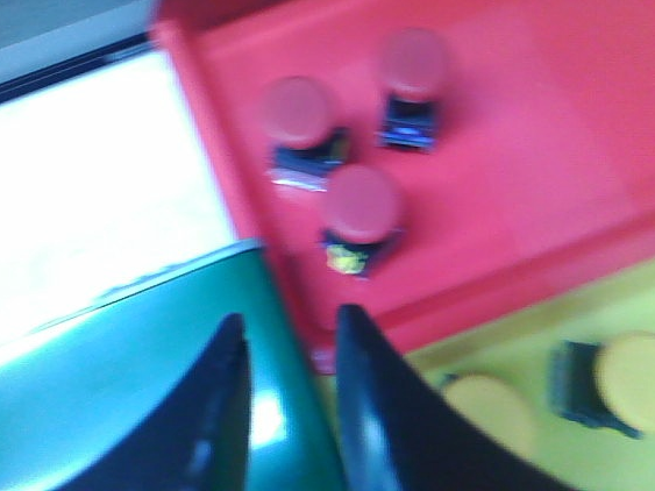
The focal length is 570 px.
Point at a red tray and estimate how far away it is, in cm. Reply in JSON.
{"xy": [536, 194], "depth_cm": 32.9}
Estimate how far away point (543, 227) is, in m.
0.32
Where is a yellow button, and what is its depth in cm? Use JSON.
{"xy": [629, 362], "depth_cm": 22.8}
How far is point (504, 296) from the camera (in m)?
0.28
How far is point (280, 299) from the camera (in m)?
0.26
